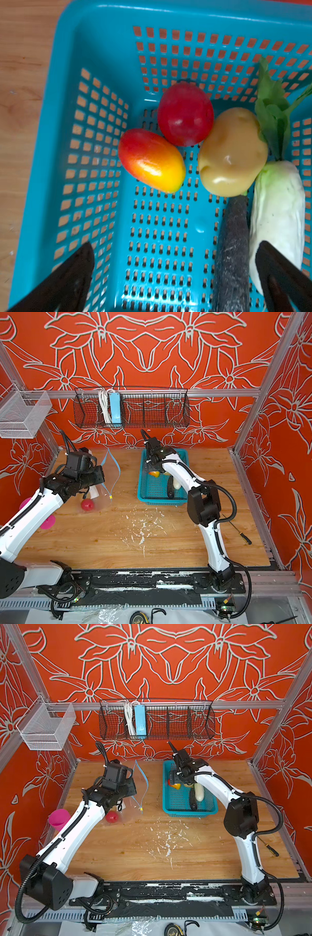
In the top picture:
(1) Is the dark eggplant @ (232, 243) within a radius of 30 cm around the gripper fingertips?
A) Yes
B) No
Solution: A
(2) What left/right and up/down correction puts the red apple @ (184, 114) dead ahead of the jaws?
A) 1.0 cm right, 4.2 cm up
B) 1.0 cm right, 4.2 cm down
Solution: A
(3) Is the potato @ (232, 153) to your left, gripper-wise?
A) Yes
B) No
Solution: B
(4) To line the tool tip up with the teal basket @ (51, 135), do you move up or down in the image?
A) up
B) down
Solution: A
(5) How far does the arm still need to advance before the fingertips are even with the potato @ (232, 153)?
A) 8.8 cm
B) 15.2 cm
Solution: A
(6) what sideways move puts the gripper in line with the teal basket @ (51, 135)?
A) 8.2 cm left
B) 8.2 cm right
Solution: A
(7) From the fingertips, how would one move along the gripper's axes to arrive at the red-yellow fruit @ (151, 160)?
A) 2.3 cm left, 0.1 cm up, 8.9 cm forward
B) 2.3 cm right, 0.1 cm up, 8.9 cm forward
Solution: A
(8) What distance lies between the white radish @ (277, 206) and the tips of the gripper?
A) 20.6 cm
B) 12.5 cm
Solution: B
